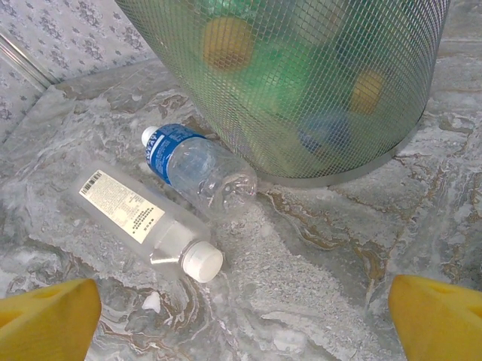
The blue label at (169,135) reaches the white label at (128,210) after moving, by the camera's directions, 1 in to the left, 3 in down and 1 in back.
If the robot picked up the blue-labelled bottle at (216,180), it would carry it to the white label at (128,210) by moving it to the left in the frame.
